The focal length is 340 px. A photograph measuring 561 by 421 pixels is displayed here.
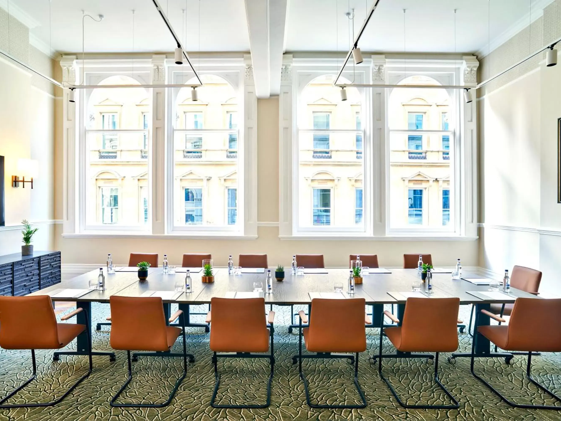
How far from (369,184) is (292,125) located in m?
1.82

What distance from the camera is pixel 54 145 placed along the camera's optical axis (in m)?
6.50

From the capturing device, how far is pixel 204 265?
3838mm

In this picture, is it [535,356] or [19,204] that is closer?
[535,356]

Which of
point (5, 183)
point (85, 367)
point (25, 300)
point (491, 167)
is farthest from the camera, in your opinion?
point (491, 167)

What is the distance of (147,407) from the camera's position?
270 cm

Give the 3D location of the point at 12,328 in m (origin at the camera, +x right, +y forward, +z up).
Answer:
(-2.19, 2.80, -0.97)

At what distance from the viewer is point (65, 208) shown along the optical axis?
6.43 metres

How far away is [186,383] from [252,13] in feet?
12.3

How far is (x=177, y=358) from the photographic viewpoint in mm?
3594

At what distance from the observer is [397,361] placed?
3.56 meters

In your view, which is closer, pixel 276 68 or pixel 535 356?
pixel 535 356

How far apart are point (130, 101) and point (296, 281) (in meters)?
5.08

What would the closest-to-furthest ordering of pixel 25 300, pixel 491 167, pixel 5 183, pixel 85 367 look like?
pixel 25 300, pixel 85 367, pixel 5 183, pixel 491 167

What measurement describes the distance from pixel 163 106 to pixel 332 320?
17.3 feet

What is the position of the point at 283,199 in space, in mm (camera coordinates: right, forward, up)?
(62, 6316, 203)

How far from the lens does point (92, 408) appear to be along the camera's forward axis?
268 cm

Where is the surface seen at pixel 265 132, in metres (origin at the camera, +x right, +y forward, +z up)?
(-0.28, 6.36, 1.45)

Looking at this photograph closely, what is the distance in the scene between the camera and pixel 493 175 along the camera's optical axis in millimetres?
6050

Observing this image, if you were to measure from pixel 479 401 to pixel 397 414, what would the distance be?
0.76 meters

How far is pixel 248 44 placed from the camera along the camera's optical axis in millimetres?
6227

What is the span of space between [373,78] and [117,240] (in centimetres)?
569
